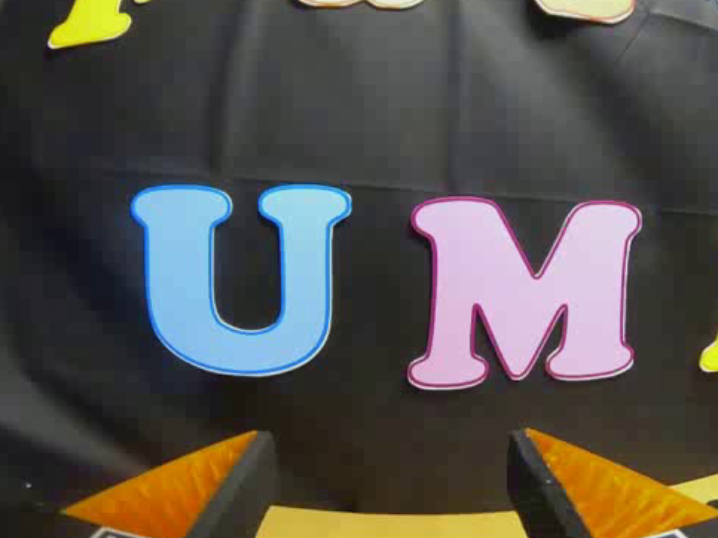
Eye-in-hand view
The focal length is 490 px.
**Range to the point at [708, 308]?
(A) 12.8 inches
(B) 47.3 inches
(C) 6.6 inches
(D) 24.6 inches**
D

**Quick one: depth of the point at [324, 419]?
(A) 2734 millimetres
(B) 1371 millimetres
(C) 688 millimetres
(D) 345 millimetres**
C

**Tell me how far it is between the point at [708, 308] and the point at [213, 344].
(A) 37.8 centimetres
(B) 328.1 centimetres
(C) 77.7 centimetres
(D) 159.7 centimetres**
C

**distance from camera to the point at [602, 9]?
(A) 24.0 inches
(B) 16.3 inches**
A

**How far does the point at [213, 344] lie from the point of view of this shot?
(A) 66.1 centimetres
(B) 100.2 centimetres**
A

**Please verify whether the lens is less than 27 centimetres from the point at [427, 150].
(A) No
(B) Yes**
A

